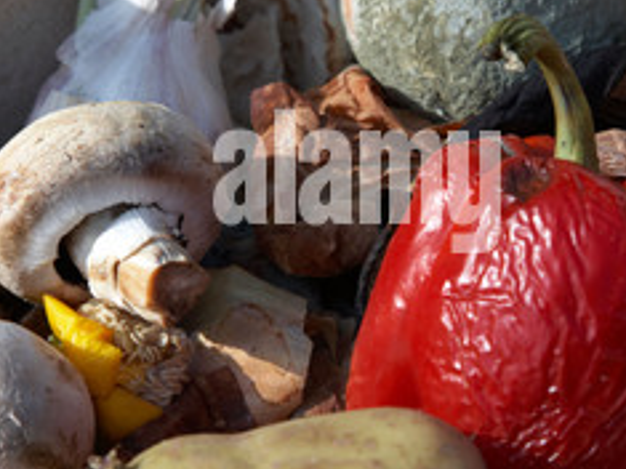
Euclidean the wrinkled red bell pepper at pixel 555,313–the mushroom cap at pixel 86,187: 0.110 metres.
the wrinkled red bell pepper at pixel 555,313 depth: 0.399 metres.
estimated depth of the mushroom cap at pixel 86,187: 0.435 metres.
